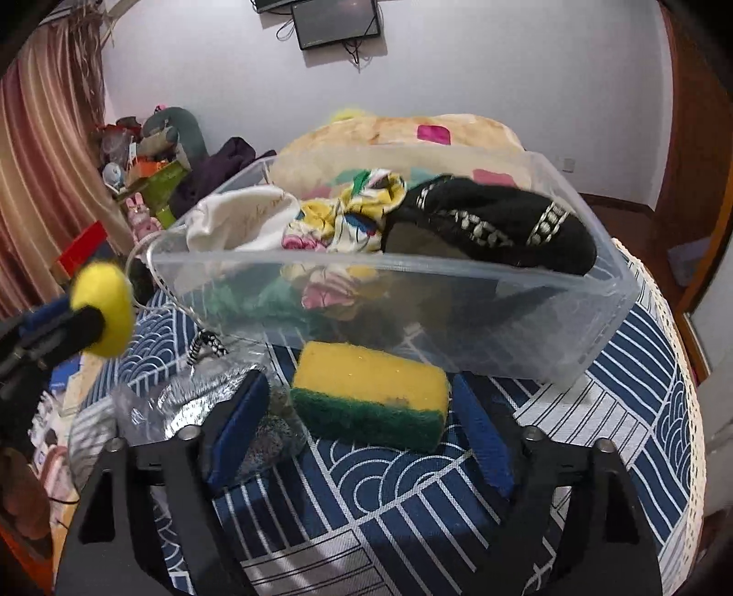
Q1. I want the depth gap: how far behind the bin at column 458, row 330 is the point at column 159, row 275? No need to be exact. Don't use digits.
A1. thirty-two millimetres

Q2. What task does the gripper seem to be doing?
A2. Grasping or placing a sponge

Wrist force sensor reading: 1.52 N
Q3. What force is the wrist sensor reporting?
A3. The wrist sensor reports a force of 1.52 N.

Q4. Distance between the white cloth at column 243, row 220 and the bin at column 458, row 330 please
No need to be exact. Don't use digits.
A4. one hundred forty-eight millimetres

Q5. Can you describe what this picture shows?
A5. A gripper with blue pads is around a yellow and green sponge on a blue and white patterned tablecloth, in front of a clear plastic bin holding cloth items, in a cluttered room.

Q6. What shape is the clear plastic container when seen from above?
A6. Roughly rectangular

